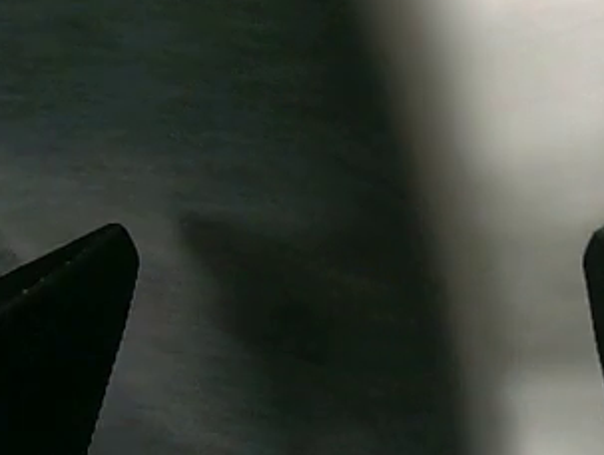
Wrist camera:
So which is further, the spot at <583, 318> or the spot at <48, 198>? spot at <48, 198>
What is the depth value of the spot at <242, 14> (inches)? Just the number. 5.9
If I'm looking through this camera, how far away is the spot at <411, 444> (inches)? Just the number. 7.0
